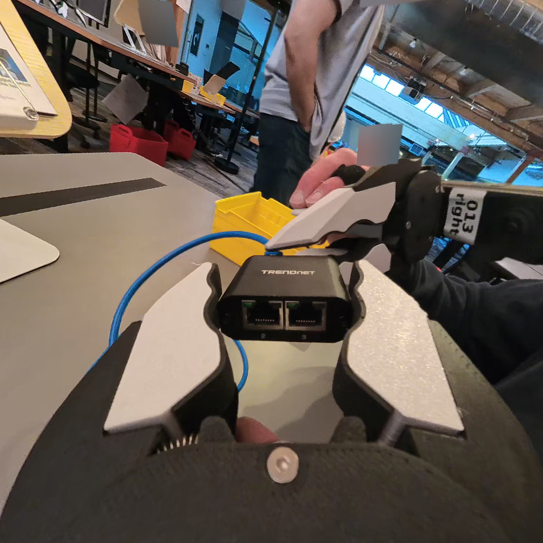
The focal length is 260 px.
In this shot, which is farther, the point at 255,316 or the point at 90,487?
the point at 255,316

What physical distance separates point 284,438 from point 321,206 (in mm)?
269

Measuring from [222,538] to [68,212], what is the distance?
0.581 meters

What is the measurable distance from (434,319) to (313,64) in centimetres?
90.9

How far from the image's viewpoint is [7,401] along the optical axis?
0.233 metres

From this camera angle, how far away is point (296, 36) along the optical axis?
82.2cm

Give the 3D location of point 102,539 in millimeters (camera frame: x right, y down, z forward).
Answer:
(-26, 42, 40)

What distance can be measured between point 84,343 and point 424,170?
1.223ft

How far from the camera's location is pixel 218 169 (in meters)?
3.765

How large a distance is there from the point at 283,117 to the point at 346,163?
39.70 inches

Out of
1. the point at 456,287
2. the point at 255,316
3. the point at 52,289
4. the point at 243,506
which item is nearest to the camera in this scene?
the point at 243,506

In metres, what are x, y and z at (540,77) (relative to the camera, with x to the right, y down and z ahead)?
(3.231, -2.312, 3.054)

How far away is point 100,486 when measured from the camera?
4.9 cm

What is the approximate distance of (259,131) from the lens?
1142 mm

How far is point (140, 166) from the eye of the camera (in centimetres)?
79.0

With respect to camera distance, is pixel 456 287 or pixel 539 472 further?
pixel 456 287

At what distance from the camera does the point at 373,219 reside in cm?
17.6

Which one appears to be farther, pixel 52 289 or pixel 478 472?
pixel 52 289

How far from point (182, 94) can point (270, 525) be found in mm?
3339

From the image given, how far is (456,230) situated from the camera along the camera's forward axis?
0.665ft

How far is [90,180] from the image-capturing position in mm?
605

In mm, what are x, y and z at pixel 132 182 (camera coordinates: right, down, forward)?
(-344, -222, 686)

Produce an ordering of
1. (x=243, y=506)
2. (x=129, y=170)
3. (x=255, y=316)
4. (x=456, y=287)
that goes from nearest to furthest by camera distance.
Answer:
1. (x=243, y=506)
2. (x=255, y=316)
3. (x=456, y=287)
4. (x=129, y=170)
